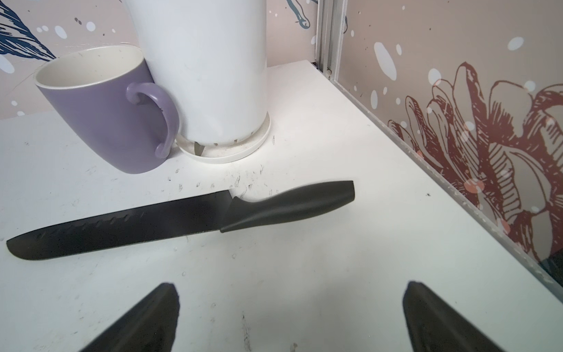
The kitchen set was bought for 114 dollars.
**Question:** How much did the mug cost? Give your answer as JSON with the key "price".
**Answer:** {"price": "can't tell from the photo"}

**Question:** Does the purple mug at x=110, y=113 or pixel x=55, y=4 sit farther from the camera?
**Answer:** The farther one is pixel x=55, y=4.

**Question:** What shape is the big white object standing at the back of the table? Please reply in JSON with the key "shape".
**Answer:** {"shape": "cylindrical"}

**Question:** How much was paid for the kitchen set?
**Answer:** 114 dollars

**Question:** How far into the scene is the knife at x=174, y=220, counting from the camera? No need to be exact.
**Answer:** 22 centimetres from the camera.

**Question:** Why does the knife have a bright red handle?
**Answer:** It doesn't; the handle is black.

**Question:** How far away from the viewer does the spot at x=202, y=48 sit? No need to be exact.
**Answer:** I'd estimate 18 centimetres.

